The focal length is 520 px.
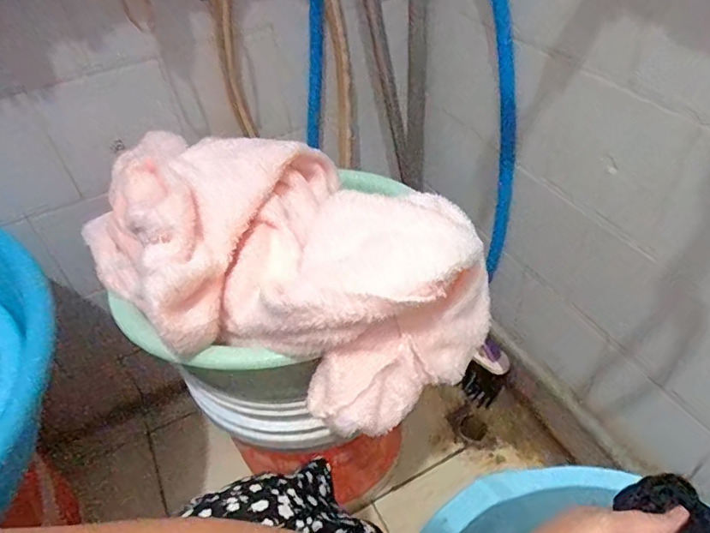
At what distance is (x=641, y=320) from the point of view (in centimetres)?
58.7

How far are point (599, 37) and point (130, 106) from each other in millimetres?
550

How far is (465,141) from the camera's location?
0.773 m

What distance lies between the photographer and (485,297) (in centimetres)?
49.5

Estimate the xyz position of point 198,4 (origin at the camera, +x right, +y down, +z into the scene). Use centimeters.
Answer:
(-16.1, -26.9, 53.7)

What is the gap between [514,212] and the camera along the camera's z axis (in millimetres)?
712

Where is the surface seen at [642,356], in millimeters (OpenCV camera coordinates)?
(330, 104, 598)

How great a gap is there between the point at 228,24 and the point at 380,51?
21.2 cm

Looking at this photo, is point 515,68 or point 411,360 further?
point 515,68

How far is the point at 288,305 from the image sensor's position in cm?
38.0

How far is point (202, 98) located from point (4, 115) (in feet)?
0.729

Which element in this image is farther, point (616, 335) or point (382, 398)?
point (616, 335)

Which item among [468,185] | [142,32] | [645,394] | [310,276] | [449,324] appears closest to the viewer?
[310,276]

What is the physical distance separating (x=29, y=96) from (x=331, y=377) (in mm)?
482

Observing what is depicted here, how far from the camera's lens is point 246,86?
0.684 m

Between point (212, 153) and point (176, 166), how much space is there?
42 millimetres

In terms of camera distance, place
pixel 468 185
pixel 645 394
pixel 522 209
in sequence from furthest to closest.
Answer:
pixel 468 185
pixel 522 209
pixel 645 394

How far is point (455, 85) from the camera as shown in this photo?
74.4cm

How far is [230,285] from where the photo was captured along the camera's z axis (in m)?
0.459

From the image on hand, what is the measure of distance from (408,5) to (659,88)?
341 mm

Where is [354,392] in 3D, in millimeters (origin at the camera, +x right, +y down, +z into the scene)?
(-1, 98, 408)

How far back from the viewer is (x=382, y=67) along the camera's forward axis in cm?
72.1
